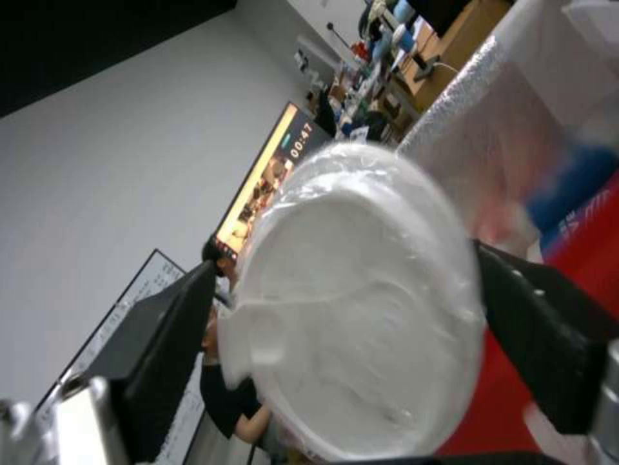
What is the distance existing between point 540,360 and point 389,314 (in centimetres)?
4.2

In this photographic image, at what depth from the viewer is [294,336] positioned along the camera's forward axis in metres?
0.115

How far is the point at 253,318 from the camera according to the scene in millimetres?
116

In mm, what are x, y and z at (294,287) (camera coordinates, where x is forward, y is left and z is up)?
(113, 5, -14)

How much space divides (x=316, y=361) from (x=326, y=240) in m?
0.034

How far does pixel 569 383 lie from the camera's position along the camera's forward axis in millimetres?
72

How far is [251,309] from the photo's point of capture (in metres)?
0.115

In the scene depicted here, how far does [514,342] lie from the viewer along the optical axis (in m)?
0.093

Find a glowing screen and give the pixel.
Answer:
[271, 171]

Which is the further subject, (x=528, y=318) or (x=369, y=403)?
(x=369, y=403)

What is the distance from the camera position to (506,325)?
0.097 metres

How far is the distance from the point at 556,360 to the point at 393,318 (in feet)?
0.144

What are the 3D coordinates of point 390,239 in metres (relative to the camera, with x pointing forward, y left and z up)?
(0.102, -0.027, -0.001)

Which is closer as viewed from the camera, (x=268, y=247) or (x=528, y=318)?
(x=528, y=318)

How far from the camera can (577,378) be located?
0.070m

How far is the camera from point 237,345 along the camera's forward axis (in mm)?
118
